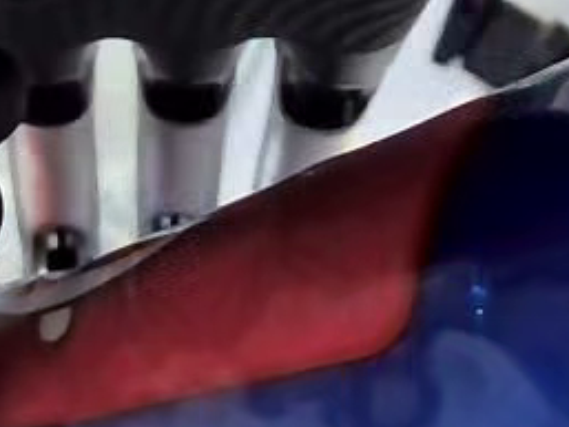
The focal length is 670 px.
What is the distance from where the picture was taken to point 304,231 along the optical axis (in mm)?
70

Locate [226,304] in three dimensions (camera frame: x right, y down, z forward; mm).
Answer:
(-6, 10, 71)

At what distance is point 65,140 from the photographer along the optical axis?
12.0 cm

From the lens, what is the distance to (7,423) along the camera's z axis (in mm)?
80

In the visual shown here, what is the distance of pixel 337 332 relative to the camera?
66 mm

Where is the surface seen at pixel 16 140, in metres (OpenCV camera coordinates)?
(-0.048, -0.013, 0.119)

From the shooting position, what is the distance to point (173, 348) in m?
0.07

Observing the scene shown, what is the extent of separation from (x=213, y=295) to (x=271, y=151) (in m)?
0.06

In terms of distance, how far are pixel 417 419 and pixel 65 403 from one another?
4.2cm

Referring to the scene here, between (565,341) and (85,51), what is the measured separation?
7.4cm

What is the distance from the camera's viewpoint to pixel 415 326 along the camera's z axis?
0.06 metres

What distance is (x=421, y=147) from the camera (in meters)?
0.07

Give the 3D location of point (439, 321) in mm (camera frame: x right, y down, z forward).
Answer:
(14, 10, 62)

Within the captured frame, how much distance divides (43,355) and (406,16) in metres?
0.06

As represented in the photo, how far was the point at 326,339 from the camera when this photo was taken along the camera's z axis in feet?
0.22

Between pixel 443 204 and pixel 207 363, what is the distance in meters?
0.03

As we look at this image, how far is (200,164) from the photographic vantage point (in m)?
0.13

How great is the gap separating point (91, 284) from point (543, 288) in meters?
0.05
